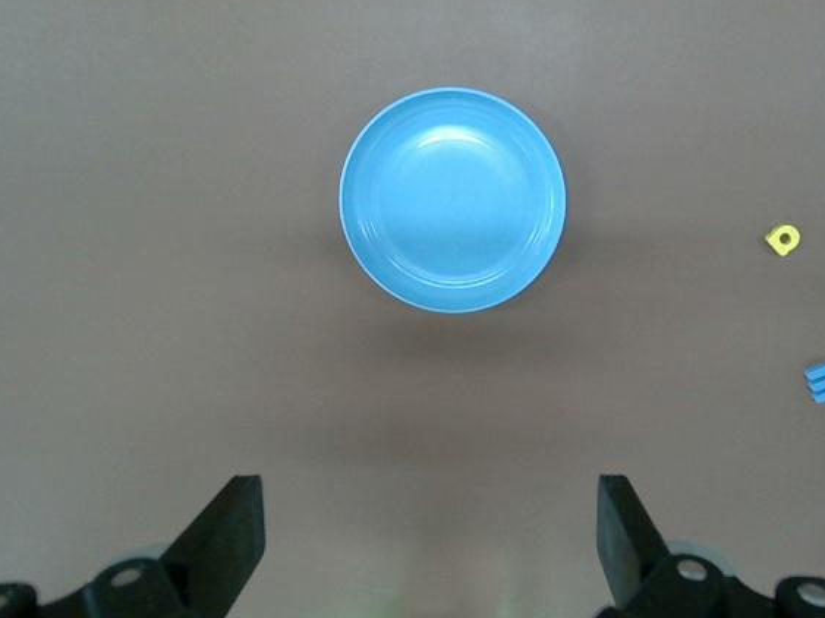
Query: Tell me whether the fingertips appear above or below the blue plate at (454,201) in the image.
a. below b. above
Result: a
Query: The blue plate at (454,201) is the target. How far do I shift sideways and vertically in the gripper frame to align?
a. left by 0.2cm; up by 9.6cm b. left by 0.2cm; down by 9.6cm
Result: a
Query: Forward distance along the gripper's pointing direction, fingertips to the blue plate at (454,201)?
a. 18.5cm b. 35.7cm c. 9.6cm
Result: b
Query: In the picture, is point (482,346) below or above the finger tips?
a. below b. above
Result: b
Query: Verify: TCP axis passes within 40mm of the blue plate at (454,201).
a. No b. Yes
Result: a
